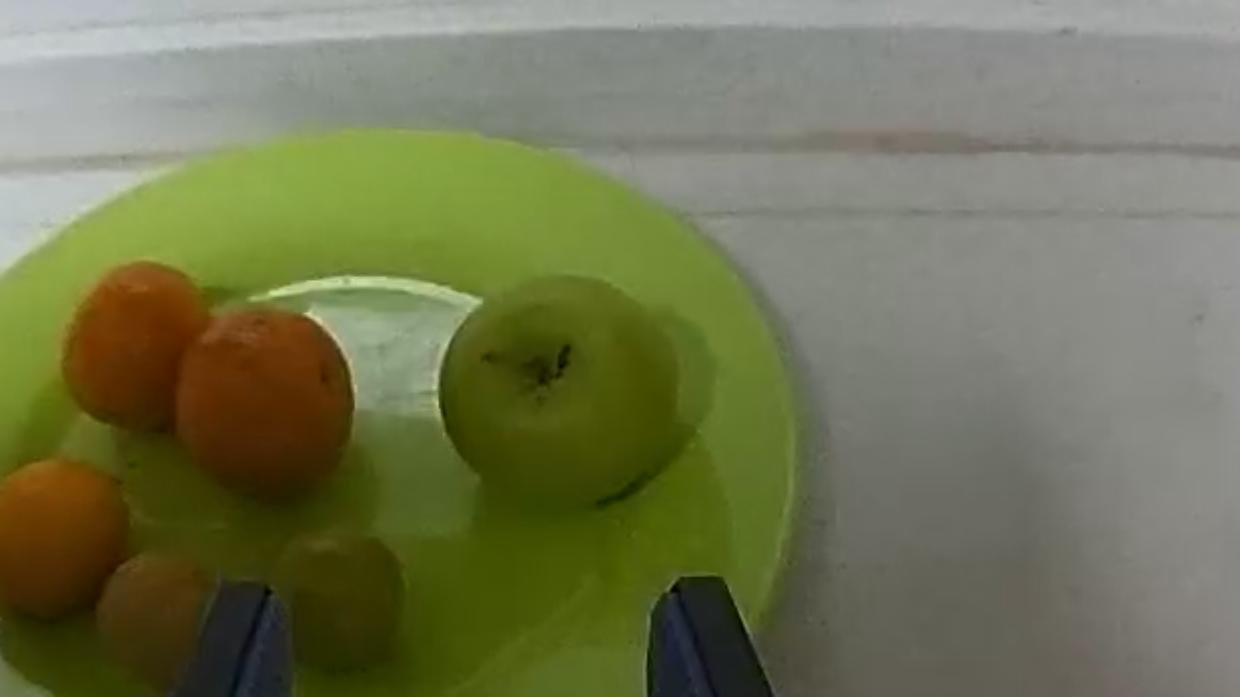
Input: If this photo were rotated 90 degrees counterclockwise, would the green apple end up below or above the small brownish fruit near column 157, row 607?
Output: Above
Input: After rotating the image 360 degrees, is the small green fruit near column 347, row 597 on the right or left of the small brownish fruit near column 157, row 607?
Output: Right
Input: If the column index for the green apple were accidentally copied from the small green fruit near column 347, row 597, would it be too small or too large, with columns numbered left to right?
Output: Too small
